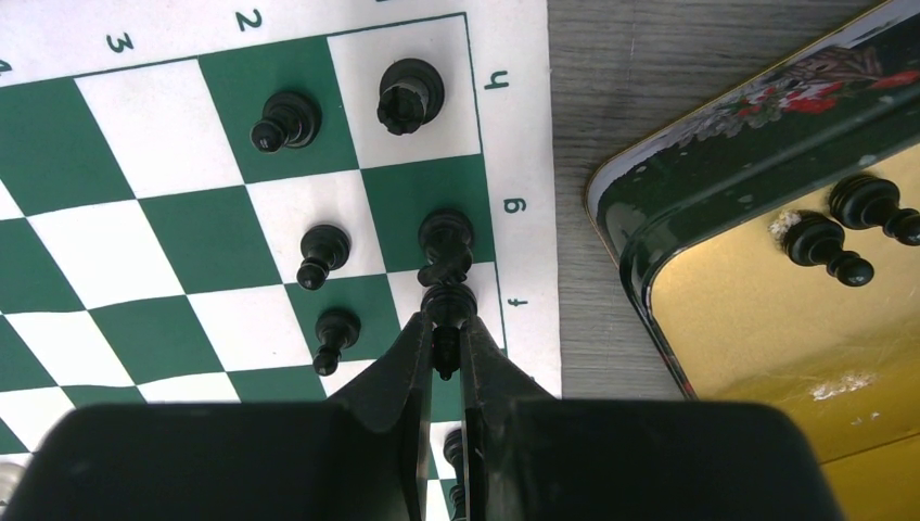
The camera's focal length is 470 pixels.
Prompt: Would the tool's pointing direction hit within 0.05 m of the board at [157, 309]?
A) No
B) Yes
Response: A)

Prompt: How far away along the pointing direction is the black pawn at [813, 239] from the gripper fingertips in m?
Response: 0.013 m

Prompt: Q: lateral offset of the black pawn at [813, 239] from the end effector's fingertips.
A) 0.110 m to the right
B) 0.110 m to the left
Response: A)

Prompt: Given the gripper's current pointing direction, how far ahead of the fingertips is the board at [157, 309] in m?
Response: 0.016 m

